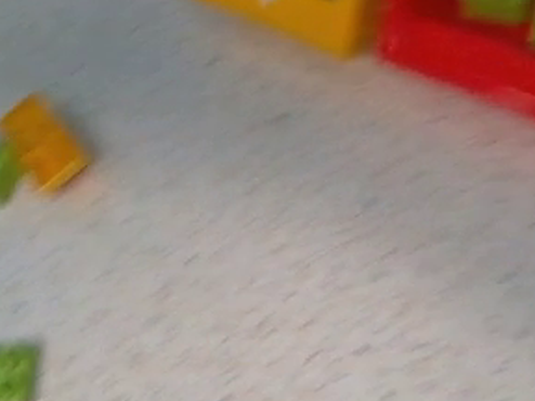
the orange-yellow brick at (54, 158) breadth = 0.03 m
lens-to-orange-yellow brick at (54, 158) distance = 0.41 m
